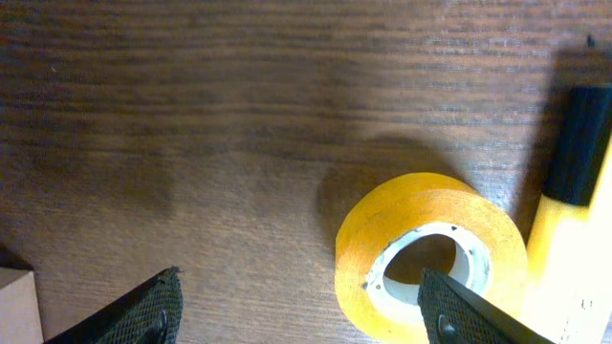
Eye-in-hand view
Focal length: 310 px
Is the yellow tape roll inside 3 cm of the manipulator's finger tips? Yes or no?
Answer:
no
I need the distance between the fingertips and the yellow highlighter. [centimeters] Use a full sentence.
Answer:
Measured at the fingertips, my distance to the yellow highlighter is 8.2 cm.
